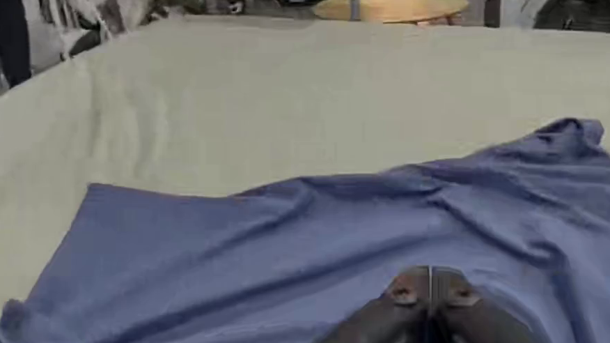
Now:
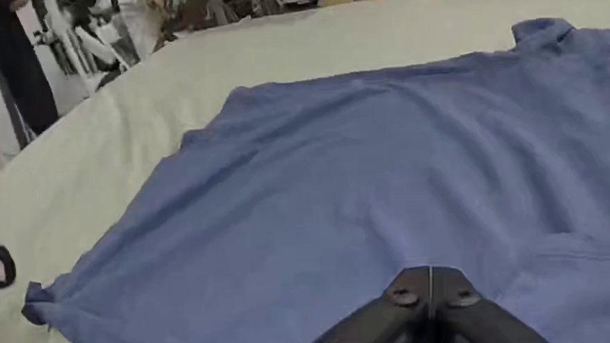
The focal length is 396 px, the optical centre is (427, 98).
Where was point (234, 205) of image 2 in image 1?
[207, 246]
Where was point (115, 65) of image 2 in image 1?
[97, 26]
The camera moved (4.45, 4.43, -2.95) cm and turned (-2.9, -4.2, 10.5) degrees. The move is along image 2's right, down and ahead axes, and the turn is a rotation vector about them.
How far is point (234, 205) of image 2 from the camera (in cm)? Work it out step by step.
Same point in image 1: (207, 246)
Lens distortion: too large to triangulate
Depth by eye ~ 36.3 cm
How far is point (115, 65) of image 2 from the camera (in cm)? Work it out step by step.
Same point in image 1: (97, 26)
Lens distortion: too large to triangulate
Depth by eye ~ 235.5 cm
